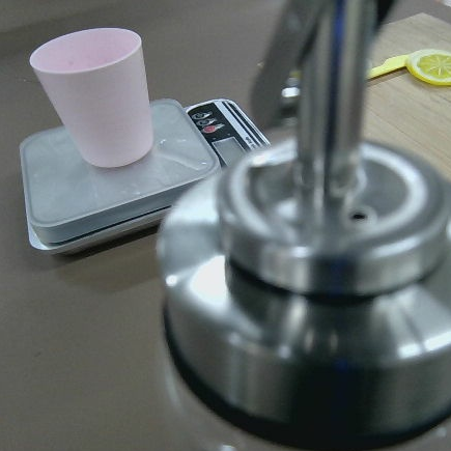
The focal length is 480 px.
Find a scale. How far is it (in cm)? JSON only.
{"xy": [81, 204], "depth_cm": 34.7}
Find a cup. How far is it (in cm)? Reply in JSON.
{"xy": [90, 69], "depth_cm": 30.7}
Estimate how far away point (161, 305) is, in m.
0.321
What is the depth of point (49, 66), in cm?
34.0
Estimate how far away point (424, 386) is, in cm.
18.8
